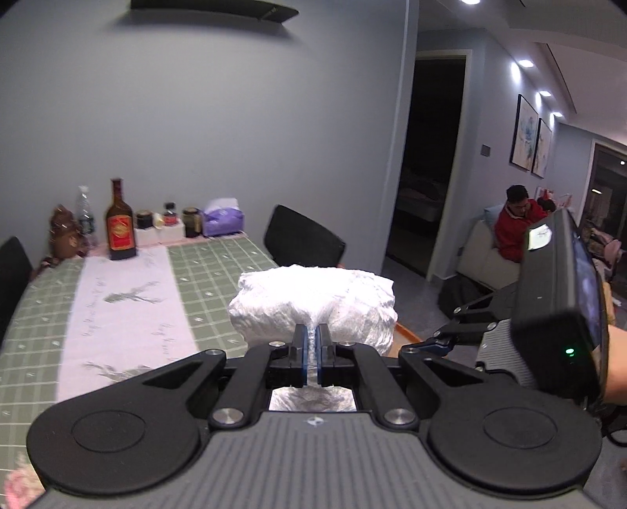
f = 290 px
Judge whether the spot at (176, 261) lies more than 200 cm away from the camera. No.
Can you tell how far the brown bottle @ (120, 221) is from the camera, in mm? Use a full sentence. The range from the camera to the brown bottle @ (120, 221) is 732 mm.
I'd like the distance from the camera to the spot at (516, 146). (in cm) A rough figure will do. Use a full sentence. The distance between the lens and the spot at (516, 146) is 235 cm.
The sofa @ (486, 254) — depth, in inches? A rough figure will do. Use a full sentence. The camera sees the sofa @ (486, 254) at a depth of 88 in.
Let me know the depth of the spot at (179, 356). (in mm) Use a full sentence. The spot at (179, 356) lies at roughly 481 mm from the camera.
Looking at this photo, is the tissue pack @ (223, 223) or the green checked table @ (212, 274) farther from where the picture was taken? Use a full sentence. Of the tissue pack @ (223, 223) and the green checked table @ (212, 274), the more distant from the viewpoint is the tissue pack.
